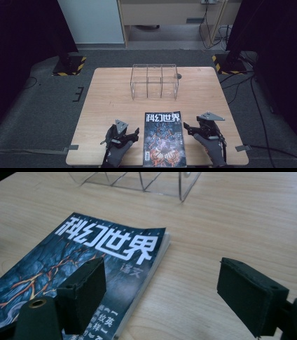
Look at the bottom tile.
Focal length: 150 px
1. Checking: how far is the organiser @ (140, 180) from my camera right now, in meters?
0.311 m
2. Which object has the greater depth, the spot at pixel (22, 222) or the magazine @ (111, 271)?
the spot at pixel (22, 222)
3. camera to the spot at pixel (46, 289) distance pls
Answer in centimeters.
17.8 cm
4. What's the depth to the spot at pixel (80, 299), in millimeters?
67 mm
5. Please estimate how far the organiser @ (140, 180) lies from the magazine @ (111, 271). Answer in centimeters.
22.0 cm
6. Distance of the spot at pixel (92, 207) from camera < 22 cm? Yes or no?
no
